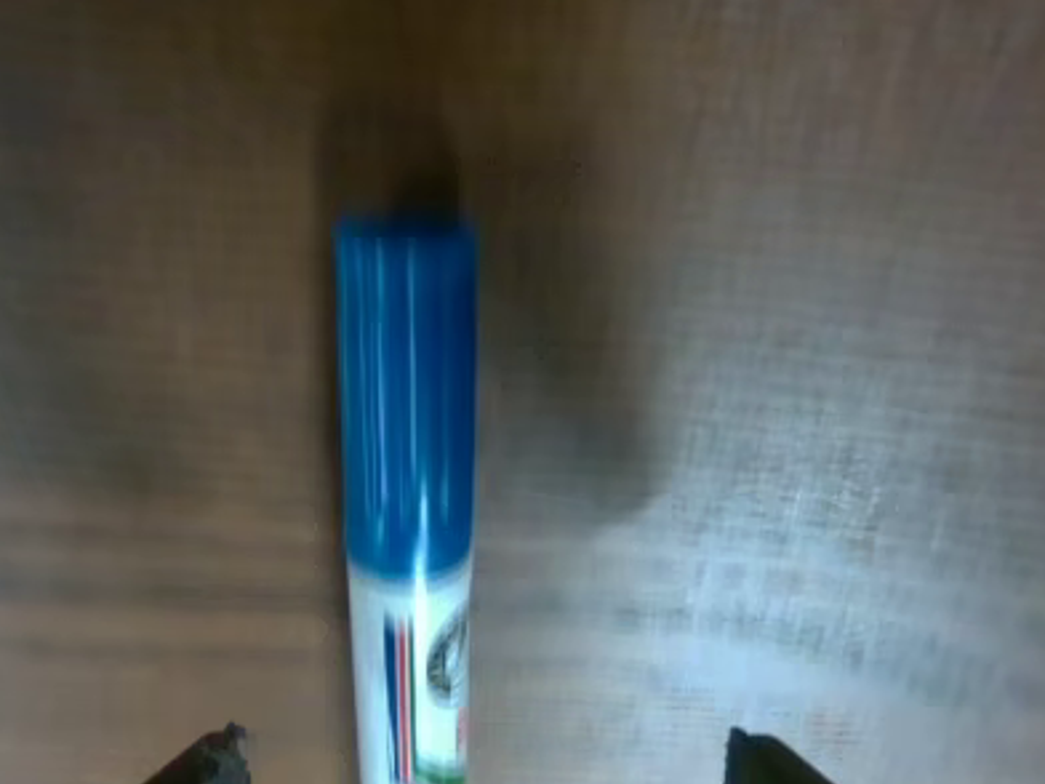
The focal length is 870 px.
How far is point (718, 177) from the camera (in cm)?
9.5
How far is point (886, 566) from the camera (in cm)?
12.1
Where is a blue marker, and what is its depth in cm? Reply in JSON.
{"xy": [403, 257], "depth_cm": 8.4}
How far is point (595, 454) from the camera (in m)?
0.11
